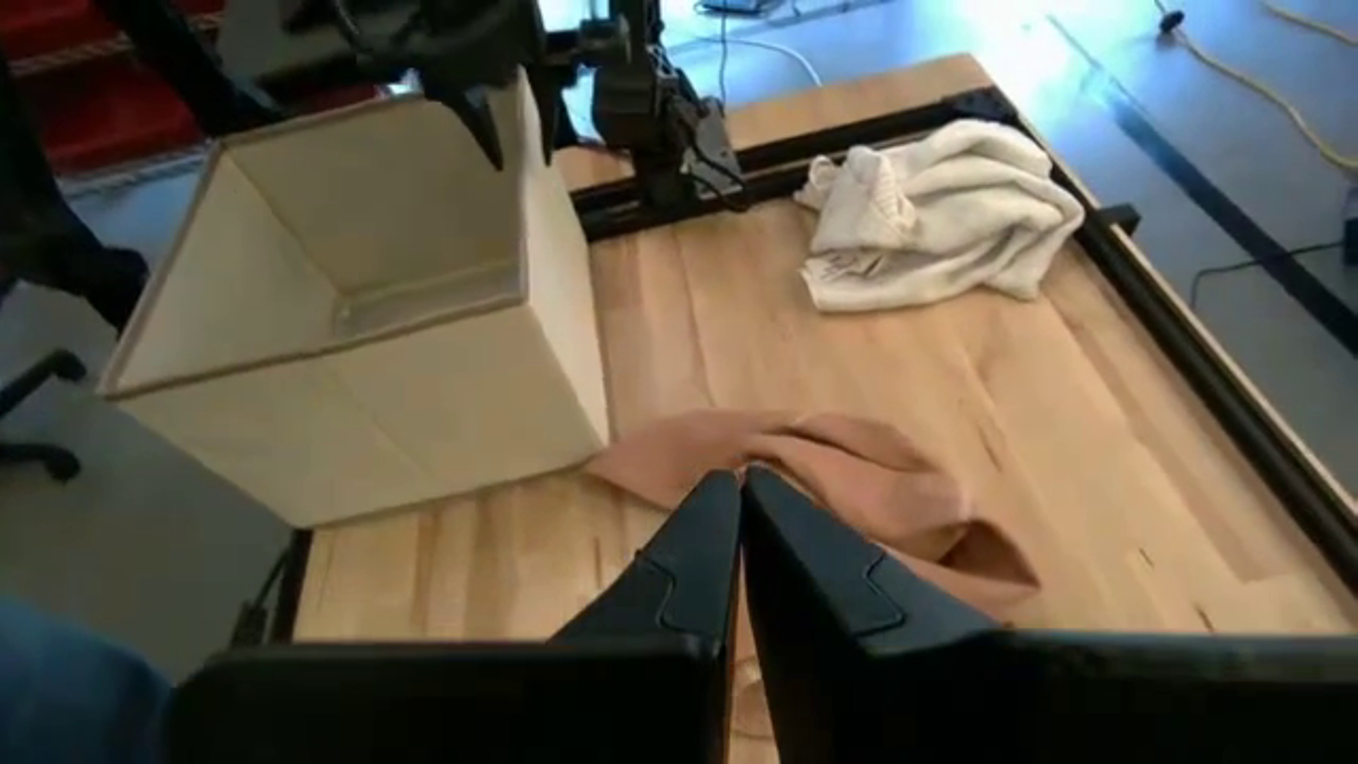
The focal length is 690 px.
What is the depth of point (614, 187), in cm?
79.0
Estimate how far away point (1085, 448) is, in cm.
51.7
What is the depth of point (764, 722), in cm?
43.5
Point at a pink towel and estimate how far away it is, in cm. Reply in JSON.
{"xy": [849, 476], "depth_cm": 47.6}
